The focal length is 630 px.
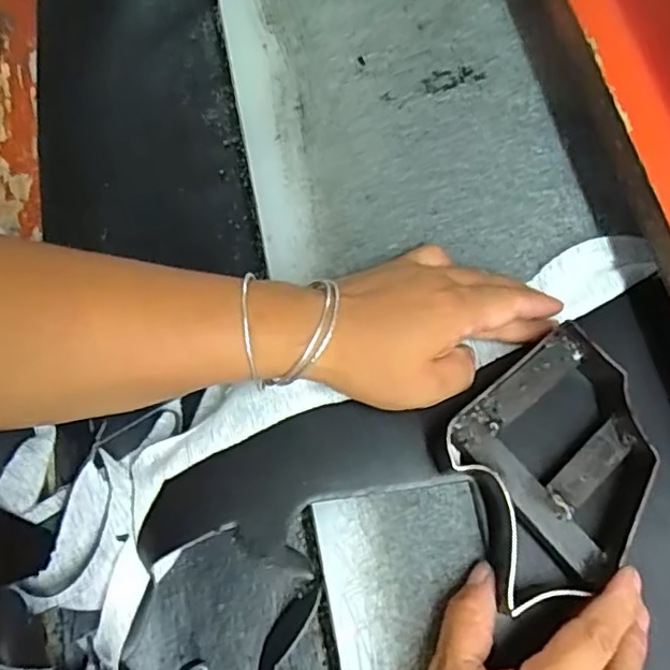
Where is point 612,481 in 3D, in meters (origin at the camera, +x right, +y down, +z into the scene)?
(0.150, 0.079, 0.340)

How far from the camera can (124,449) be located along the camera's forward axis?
1.236ft

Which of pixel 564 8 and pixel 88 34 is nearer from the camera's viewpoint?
pixel 564 8

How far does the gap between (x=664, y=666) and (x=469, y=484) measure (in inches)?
5.20

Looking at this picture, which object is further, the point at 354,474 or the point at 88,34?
the point at 88,34

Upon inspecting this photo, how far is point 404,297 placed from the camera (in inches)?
12.79

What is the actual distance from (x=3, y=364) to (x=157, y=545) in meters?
0.123

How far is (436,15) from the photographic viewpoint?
0.460m

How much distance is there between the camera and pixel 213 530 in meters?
0.331

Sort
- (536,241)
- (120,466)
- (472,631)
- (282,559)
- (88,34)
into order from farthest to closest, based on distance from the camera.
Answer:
(88,34), (536,241), (120,466), (282,559), (472,631)

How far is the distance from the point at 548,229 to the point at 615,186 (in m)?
0.047

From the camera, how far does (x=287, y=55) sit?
44.7 centimetres

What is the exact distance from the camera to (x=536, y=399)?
1.158 ft

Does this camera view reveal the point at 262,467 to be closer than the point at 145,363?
No

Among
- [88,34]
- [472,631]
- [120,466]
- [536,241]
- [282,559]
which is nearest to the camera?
[472,631]

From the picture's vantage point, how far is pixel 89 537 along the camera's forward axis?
338 millimetres

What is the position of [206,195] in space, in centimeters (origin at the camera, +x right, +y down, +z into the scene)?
(-9.0, -9.7, 44.1)

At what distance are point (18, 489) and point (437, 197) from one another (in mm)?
301

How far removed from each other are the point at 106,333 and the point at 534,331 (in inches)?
9.17

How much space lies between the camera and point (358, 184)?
0.411 meters

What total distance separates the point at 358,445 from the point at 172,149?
252 millimetres

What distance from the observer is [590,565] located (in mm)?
323

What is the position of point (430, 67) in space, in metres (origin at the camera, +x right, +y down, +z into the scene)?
(0.067, -0.190, 0.446)
